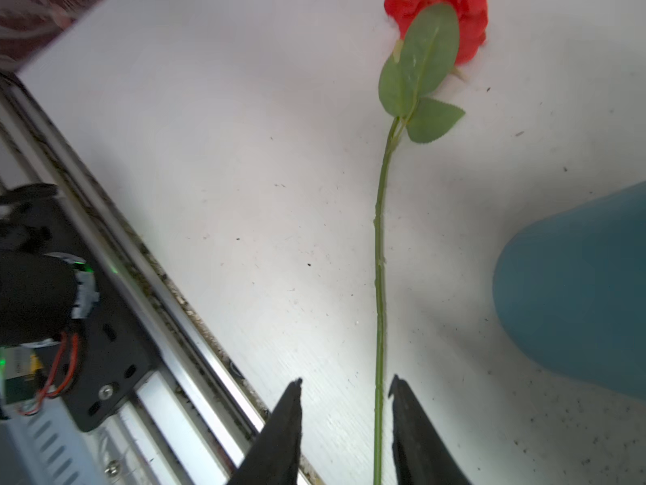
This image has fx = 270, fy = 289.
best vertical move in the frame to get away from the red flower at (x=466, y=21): down
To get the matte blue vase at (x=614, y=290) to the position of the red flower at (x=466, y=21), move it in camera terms 0.3 cm left, 18.5 cm up and 12.1 cm forward.
